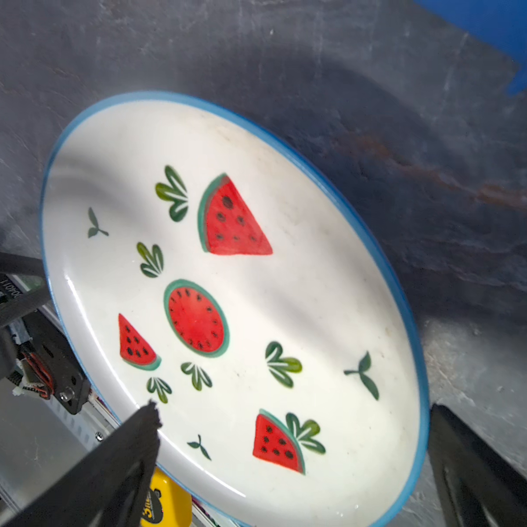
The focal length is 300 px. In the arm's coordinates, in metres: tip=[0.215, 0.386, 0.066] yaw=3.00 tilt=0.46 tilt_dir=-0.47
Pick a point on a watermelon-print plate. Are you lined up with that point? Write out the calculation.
Watermelon-print plate: at (232, 306)
Where the gripper would land: (317, 368)
Offset right in the image ≈ -0.042 m
Offset up in the image ≈ 0.015 m
Image right, in the arm's axes = (cos(yaw), sin(yaw)) = (cos(3.00), sin(3.00)) = (-0.990, 0.141)
Image up, in the arm's axes = (-sin(yaw), cos(yaw)) = (-0.141, -0.990)
Move = offset right × image right + offset up × image up = -0.042 × (-0.990, 0.141) + 0.015 × (-0.141, -0.990) = (0.039, -0.021) m
New position = tip + move = (0.215, 0.386) + (0.039, -0.021) = (0.254, 0.365) m
Length of the move = √(0.039² + (-0.021)²) = 0.044 m
Lined up (within 0.02 m)? 0.044 ≥ 0.02, so no
